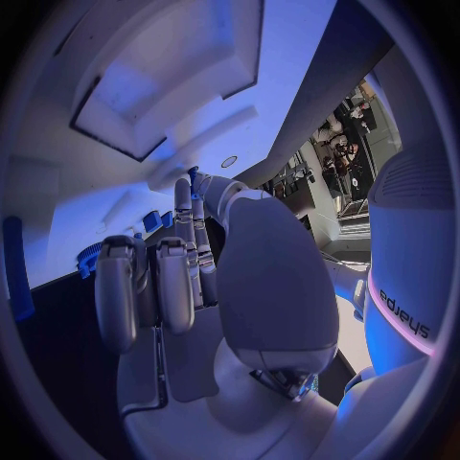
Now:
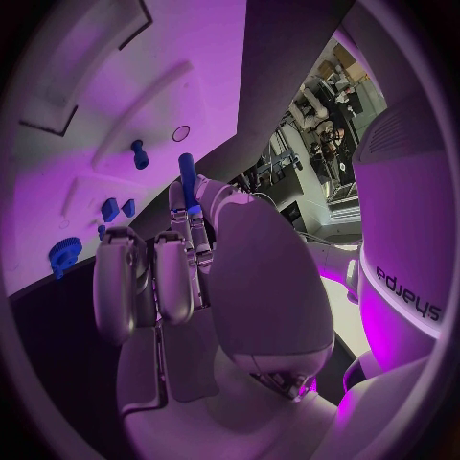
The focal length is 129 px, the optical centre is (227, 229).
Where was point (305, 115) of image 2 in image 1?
[319, 128]
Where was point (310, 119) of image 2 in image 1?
[324, 132]
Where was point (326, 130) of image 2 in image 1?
[340, 143]
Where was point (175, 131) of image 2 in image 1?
[226, 160]
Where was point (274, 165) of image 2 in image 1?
[288, 177]
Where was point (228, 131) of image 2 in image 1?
[261, 157]
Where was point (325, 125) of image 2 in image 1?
[339, 139]
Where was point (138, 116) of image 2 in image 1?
[204, 148]
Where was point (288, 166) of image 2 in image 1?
[302, 179]
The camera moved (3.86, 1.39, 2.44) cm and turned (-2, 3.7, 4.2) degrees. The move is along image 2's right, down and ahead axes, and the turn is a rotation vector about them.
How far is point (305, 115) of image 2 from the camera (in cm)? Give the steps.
In image 1: (319, 128)
Lens distortion: too large to triangulate
Depth by eye ≈ 163.7 cm
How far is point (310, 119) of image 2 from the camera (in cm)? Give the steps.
In image 1: (324, 132)
Lens distortion: too large to triangulate
Depth by eye ≈ 161.7 cm
